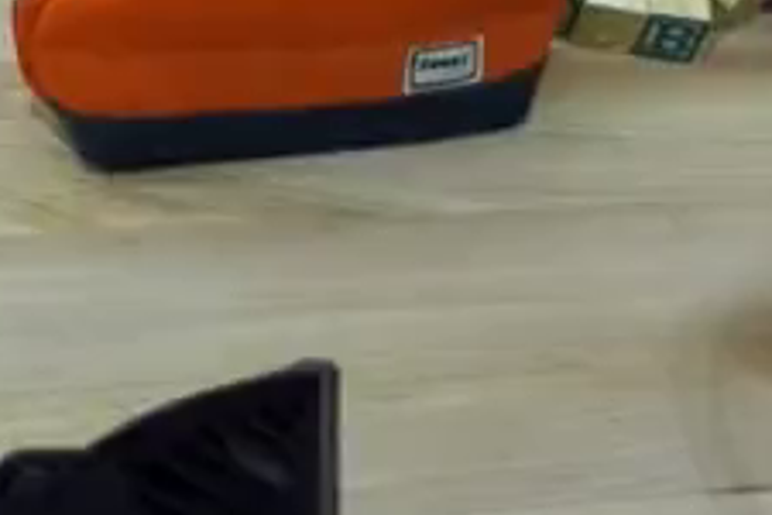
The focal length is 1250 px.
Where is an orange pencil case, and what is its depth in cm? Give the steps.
Pixel: (286, 29)
Edges: (16, 60), (557, 29)
Span in pixels = sqrt((557 - 16)**2 + (60 - 29)**2) = 542 px
True span ~ 23.1 cm
Distance from the camera = focal length * true span / span in pixels = 1250 * 23.1 / 542 = 53.3 cm
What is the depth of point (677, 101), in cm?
60.1
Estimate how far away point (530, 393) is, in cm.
51.2
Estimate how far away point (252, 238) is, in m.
0.532
